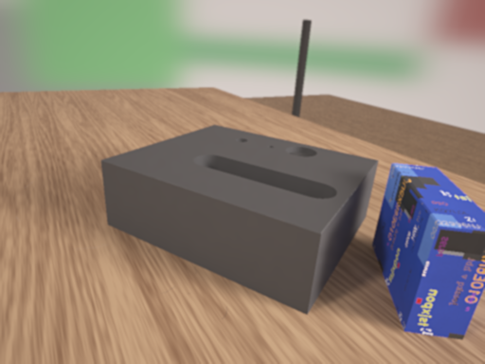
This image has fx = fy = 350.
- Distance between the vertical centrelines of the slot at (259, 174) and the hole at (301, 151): 6.8 cm
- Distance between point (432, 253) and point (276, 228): 7.6 cm
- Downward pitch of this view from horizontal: 23°
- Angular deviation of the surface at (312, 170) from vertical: 90°
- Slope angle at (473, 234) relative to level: 89°
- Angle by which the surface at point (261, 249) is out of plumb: 0°
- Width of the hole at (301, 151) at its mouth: 2.7 cm
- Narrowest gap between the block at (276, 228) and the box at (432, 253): 1.4 cm
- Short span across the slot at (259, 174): 2.6 cm
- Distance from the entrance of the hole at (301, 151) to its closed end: 0.5 cm
